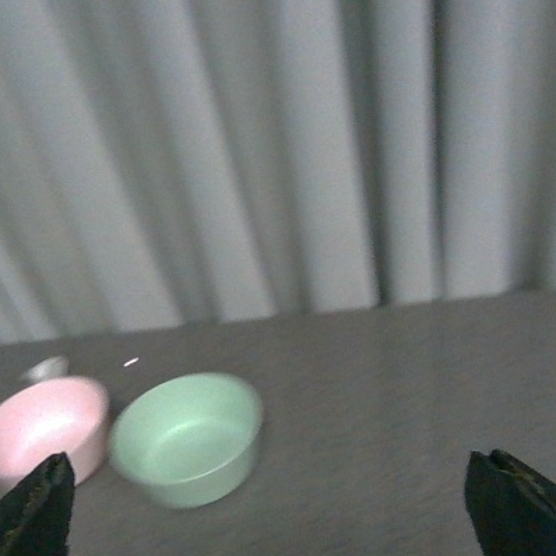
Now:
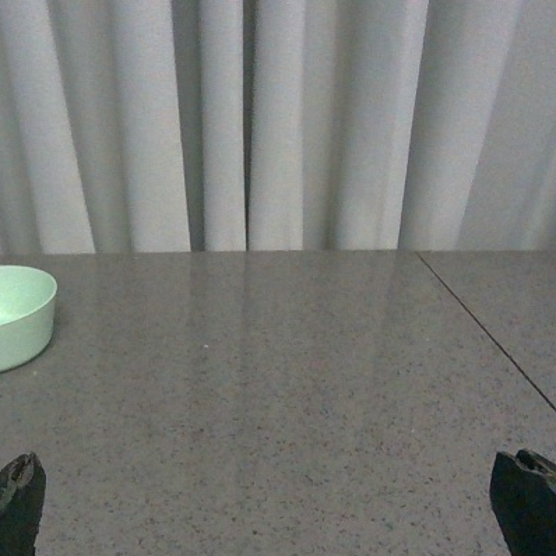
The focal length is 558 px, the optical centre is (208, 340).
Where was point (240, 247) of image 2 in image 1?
[432, 297]
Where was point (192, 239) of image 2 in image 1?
[376, 291]
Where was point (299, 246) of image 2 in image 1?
[502, 290]
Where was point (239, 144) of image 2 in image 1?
[427, 194]
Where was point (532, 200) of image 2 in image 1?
out of view
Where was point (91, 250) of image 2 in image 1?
[270, 313]
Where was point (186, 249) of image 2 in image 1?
[370, 304]
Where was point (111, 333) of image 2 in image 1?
[312, 440]
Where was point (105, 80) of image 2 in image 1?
[273, 148]
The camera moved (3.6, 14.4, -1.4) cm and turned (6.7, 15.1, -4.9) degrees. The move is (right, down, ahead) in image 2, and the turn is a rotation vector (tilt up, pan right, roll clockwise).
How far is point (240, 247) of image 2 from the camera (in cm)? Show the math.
In image 1: (432, 297)
Lens distortion: small
Corrected for the turn = (432, 297) rotated by (-6.7, -15.1, 4.9) degrees = (274, 375)
Disparity in y = 375 - 247 = 128 px
Pixels from centre = 375 - 340 = 35 px
Depth = (focal length × move down - pixels from centre × move ahead) / disparity = (558 × 14.4 - 35 × (-1.4)) / 128 = (8035.2 - (-49)) / 128 = 8084.2 / 128 = 63.2 cm
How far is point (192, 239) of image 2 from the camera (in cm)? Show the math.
In image 1: (376, 291)
Lens distortion: small
Corrected for the turn = (376, 291) rotated by (-6.7, -15.1, 4.9) degrees = (225, 365)
Disparity in y = 365 - 239 = 126 px
Pixels from centre = 365 - 340 = 25 px
Depth = (focal length × move down - pixels from centre × move ahead) / disparity = (558 × 14.4 - 25 × (-1.4)) / 126 = (8035.2 - (-35)) / 126 = 8070.2 / 126 = 64.0 cm
